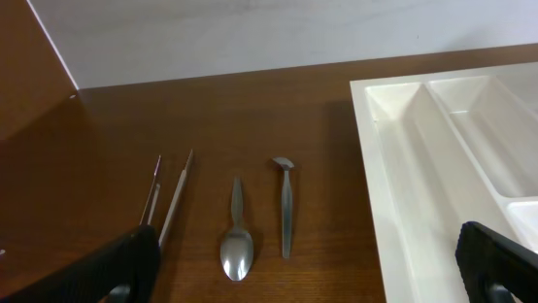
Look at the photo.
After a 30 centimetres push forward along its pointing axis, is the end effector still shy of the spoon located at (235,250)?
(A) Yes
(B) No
(B)
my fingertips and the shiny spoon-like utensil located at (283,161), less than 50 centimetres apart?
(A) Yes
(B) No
(A)
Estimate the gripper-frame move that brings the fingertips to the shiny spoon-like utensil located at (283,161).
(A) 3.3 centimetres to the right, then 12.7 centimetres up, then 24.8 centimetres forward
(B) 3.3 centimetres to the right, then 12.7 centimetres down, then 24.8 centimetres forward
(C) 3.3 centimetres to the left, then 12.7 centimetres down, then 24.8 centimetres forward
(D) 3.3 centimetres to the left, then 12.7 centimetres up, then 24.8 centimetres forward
(C)
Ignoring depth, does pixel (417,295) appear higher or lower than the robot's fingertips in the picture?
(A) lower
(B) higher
(A)
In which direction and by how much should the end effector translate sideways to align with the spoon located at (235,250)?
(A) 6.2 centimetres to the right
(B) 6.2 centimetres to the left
(B)
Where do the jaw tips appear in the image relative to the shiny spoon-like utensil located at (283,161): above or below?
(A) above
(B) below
(B)
